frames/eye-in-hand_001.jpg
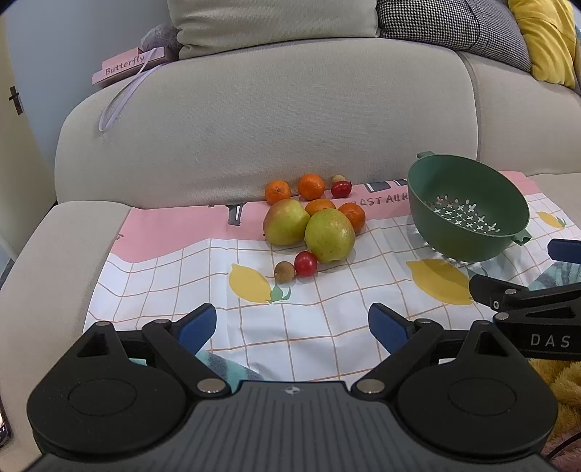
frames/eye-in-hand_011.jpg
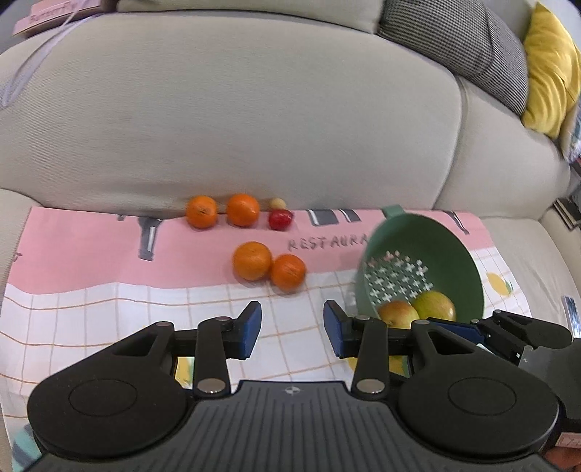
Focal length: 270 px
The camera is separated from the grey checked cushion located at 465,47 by 33.8 cm.
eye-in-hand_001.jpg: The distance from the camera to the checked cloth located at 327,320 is 29.9 cm.
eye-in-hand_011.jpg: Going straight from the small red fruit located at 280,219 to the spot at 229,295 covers 13.4 cm.
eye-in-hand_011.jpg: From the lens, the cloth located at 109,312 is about 23.9 cm away.
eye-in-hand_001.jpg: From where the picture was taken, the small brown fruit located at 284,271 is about 33.6 cm away.
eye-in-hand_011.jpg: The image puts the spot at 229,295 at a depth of 31.6 cm.
